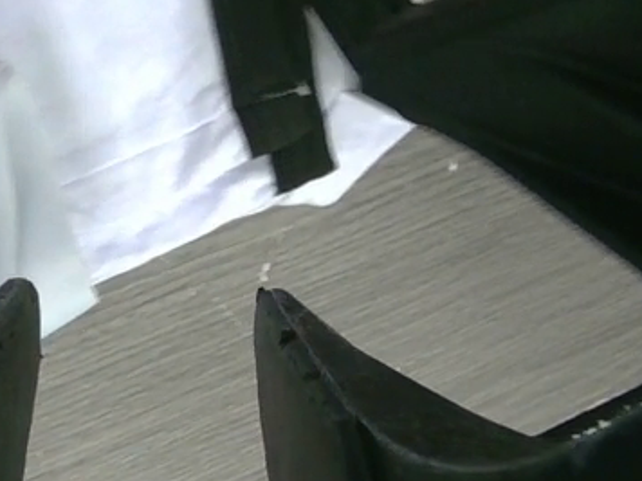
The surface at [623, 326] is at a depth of 35.8 cm.
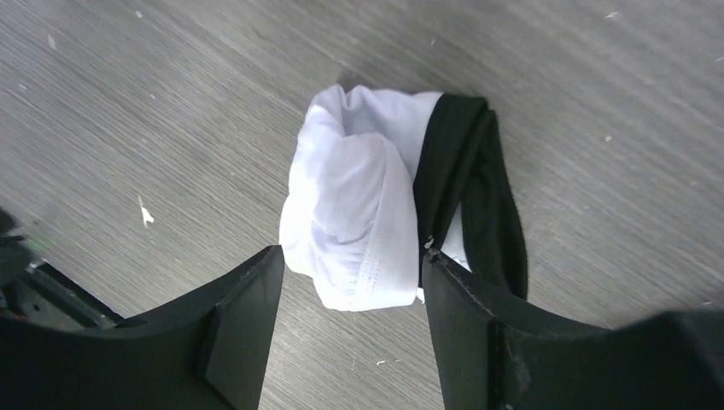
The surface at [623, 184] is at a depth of 18.1 cm.
